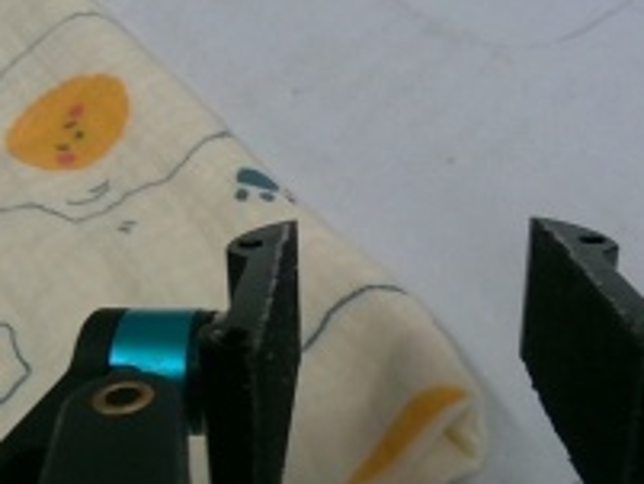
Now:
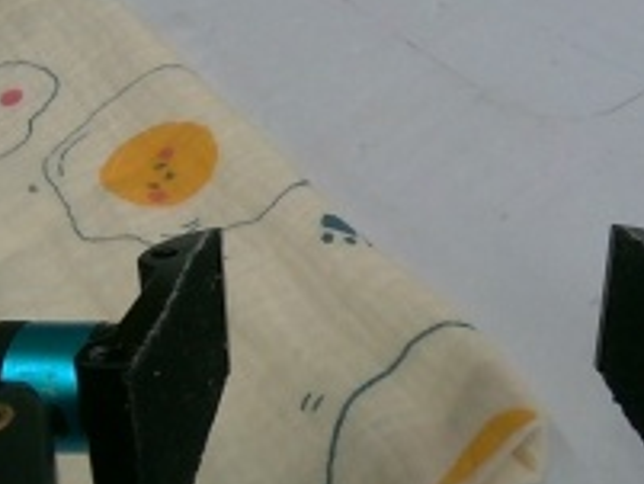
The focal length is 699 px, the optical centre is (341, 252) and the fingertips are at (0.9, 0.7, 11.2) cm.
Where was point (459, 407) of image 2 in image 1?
[381, 386]
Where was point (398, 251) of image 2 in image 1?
[328, 206]
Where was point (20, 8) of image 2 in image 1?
out of view
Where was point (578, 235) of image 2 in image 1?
[532, 177]
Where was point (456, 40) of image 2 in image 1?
out of view
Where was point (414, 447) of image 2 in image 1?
[329, 435]
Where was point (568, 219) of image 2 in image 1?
[523, 160]
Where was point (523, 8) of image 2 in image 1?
out of view
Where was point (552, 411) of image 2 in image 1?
[494, 384]
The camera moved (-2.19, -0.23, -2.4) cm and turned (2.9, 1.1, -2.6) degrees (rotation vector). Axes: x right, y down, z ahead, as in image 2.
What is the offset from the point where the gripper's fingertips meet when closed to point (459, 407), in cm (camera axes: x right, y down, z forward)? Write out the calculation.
In image 1: (381, 386)
Lens distortion: small
Without the rotation = (381, 386) rotated by (-2.9, -1.1, 2.6) degrees = (361, 424)
Shift in x = 361 - 459 = -98 px
Pixels from centre = 361 - 341 = 20 px
Depth = (focal length · move right - pixels from centre · move ahead) / shift = (699 · (-2.19) - 20 · (-2.4)) / (-98) = (-1530.81 - (-48)) / (-98) = -1482.81 / (-98) = 15.1 cm
Right of the camera = (x - centre x) · depth / focal length = (459 - 341) · 15.1 / 699 = 2.5 cm
Down from the camera = (y - centre y) · depth / focal length = (407 - 252) · 15.1 / 699 = 3.3 cm
From the fingertips = (right, down, depth) - fingertips = (2.5, 3.3, 15.1) - (0.9, 0.7, 11.2) = (1.6, 2.6, 3.9) cm
Is that point where the fingertips would close? no
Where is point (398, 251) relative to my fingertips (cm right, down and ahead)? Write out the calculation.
In image 1: (328, 206)
Lens distortion: small
Without the rotation = (328, 206) rotated by (-2.9, -1.1, 2.6) degrees = (316, 241)
Shift in x = 316 - 398 = -82 px
Pixels from centre = 316 - 341 = -25 px
Depth = (focal length · move right - pixels from centre · move ahead) / shift = (699 · (-2.19) - (-25) · (-2.4)) / (-82) = (-1530.81 - 60) / (-82) = -1590.81 / (-82) = 19.4 cm
Right of the camera = (x - centre x) · depth / focal length = (398 - 341) · 19.4 / 699 = 1.6 cm
Down from the camera = (y - centre y) · depth / focal length = (251 - 252) · 19.4 / 699 = 0.0 cm
From the fingertips = (right, down, depth) - fingertips = (1.6, 0.0, 19.4) - (0.9, 0.7, 11.2) = (0.7, -0.7, 8.2) cm
Is that point where the fingertips would close? no
